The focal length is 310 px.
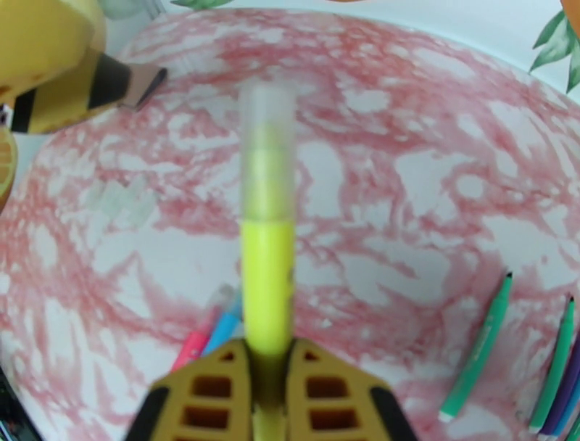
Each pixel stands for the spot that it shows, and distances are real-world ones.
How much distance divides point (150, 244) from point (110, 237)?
0.184 ft

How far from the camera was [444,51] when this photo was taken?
0.30 m

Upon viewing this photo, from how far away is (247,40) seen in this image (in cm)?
37.8

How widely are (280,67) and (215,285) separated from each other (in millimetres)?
256

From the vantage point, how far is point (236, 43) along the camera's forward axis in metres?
0.38

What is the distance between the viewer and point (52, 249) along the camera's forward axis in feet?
0.97

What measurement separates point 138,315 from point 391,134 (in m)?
0.28

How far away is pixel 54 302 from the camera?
263mm

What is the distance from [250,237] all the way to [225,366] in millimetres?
36

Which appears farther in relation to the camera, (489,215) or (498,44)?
(498,44)

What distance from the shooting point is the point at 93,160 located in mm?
342

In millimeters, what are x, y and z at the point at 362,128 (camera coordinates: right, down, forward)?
(84, -76, 271)

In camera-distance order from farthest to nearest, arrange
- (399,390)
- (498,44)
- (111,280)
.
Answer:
1. (498,44)
2. (111,280)
3. (399,390)

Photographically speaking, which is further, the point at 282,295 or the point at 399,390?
the point at 399,390

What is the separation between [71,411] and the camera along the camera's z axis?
20.1 centimetres

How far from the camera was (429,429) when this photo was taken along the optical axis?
14.9 centimetres

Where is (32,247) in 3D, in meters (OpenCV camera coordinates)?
(-0.331, 0.052, 0.308)

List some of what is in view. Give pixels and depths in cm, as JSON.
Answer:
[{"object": "blue pen", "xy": [226, 326], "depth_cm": 20.8}, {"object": "yellow pen", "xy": [267, 291], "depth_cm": 7.7}, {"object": "pink pen", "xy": [195, 346], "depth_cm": 20.4}]
